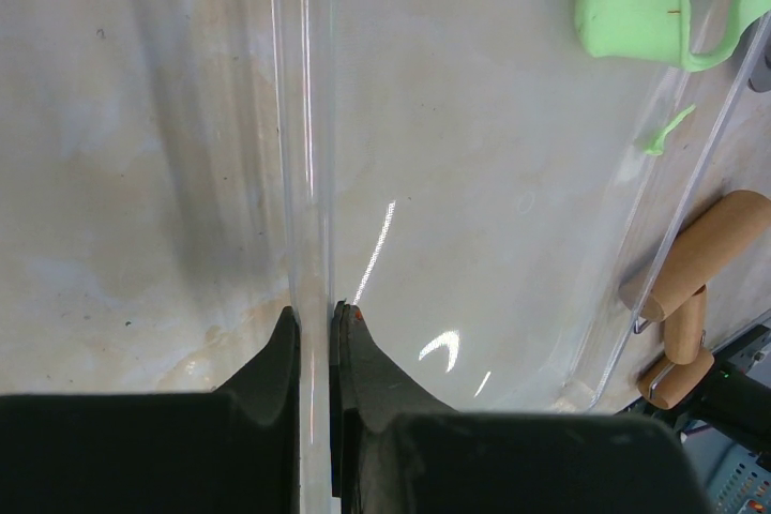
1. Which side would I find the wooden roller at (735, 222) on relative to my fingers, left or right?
right
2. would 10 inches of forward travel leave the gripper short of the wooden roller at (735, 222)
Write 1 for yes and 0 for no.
0
